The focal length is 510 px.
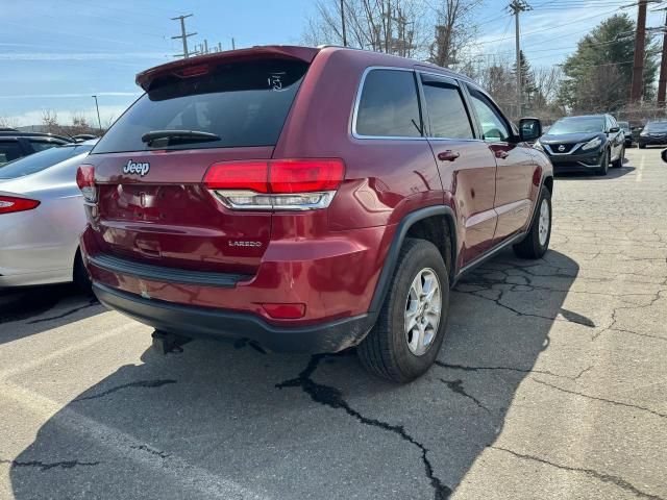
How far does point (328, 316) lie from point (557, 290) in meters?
3.04

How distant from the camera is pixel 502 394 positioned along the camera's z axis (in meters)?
2.85

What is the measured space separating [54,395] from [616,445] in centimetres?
310

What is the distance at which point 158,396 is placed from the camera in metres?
3.00

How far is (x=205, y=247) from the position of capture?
2412 mm

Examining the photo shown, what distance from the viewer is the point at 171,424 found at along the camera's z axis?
2.70 metres

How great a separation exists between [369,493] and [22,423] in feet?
6.46

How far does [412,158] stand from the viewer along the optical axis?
2.84 m

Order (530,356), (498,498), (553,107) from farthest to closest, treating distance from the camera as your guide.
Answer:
(553,107), (530,356), (498,498)

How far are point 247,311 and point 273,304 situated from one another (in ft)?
0.47

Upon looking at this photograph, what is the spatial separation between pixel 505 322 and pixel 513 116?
41048 mm

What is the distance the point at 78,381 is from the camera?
324 centimetres

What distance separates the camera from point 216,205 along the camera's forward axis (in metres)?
2.33

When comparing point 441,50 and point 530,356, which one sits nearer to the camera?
point 530,356

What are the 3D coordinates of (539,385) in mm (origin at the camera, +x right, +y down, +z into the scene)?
(1185, 783, 2922)

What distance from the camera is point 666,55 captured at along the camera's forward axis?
40.6 metres

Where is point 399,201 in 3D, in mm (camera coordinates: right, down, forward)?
(347, -254, 2658)

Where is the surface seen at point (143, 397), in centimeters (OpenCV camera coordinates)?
(-112, 87, 300)

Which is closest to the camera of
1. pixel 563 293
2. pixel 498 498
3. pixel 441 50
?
pixel 498 498

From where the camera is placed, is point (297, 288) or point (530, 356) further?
point (530, 356)

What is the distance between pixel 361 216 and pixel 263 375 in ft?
4.47

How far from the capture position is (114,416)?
2.81 metres

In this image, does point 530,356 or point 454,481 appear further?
point 530,356
